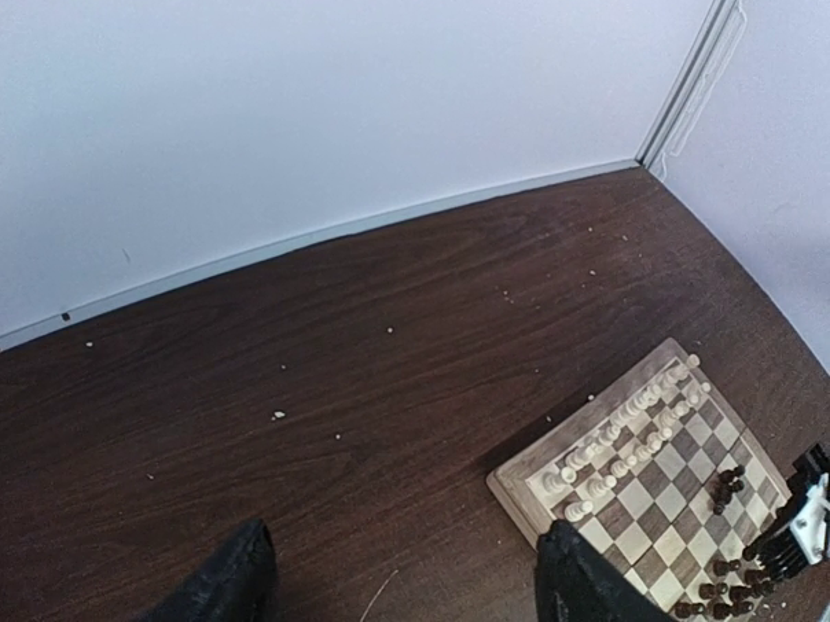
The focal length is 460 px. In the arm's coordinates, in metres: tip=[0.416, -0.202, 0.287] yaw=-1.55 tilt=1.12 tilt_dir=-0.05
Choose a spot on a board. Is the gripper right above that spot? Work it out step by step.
Board: at (657, 529)
Going straight down, the gripper lands at: (356, 602)
Error right in the picture ≈ 0.262 m
Error up in the picture ≈ 0.045 m
Picture right, in the arm's axes = (cos(yaw), sin(yaw)) = (cos(-1.55), sin(-1.55)) = (0.021, -1.000)
Picture up, in the arm's axes = (-sin(yaw), cos(yaw)) = (1.000, 0.021)
Move = error right × picture right + error up × picture up = 0.262 × (0.021, -1.000) + 0.045 × (1.000, 0.021) = (0.051, -0.261) m
New position = tip + move = (0.416, -0.202) + (0.051, -0.261) = (0.467, -0.463) m
Distance to move = √(0.051² + (-0.261)²) = 0.266 m
Lined up (within 0.02 m)? 0.266 ≥ 0.02, so no
